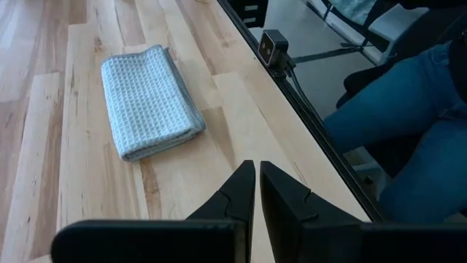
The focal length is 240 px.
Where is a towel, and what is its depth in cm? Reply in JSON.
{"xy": [149, 98], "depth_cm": 32.4}
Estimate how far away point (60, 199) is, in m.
0.251
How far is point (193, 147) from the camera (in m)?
0.305
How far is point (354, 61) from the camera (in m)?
1.884
